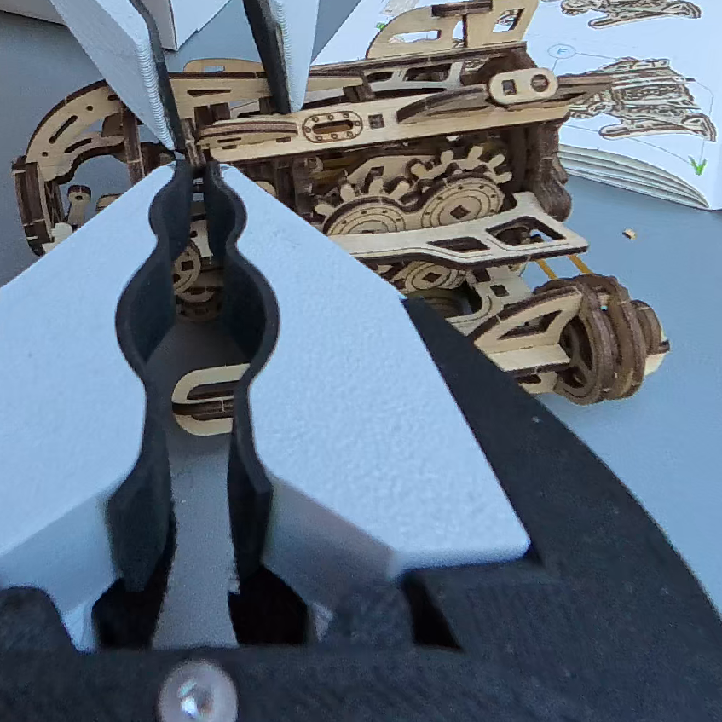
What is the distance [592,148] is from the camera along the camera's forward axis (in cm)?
24.6

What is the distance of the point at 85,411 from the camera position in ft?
0.25

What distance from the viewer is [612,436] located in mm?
203

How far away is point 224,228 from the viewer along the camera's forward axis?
4.63 inches

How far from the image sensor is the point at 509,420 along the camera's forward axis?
0.09 metres

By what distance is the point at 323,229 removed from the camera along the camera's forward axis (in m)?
0.16

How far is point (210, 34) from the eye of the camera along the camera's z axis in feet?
0.97

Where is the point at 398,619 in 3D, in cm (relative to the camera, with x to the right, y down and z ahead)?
(0.2, 2.1, 6.6)

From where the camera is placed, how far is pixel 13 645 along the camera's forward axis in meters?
0.06

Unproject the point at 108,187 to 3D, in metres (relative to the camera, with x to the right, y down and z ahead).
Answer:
(-0.095, -0.065, 0.239)

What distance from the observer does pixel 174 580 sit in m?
0.17
